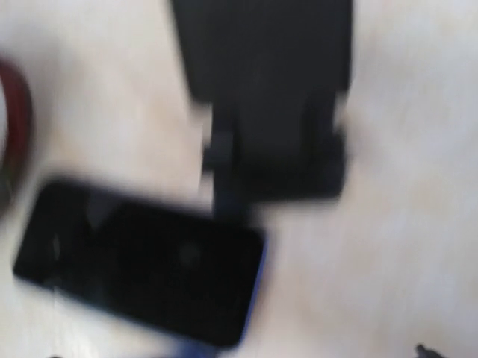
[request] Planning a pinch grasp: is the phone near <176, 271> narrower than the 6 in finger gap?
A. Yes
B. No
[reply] A
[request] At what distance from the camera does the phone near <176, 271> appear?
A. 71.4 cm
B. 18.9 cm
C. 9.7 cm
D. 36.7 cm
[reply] B
